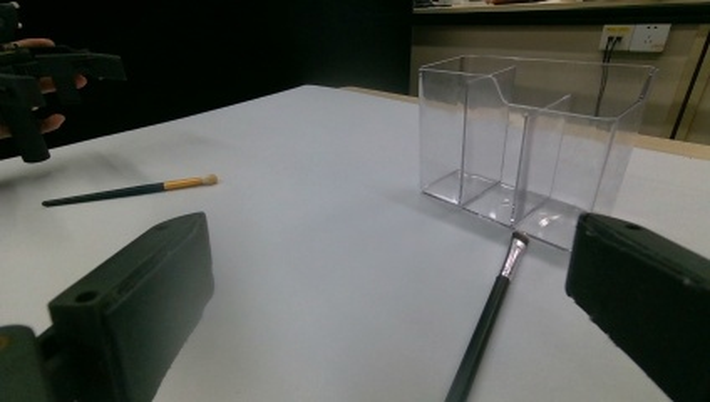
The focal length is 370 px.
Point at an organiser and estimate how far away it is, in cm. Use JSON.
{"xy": [531, 121], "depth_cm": 20.5}
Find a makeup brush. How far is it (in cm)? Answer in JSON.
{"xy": [156, 188], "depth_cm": 34.4}
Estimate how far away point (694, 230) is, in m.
0.23
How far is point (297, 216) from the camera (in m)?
0.29
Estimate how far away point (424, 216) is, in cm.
27.2
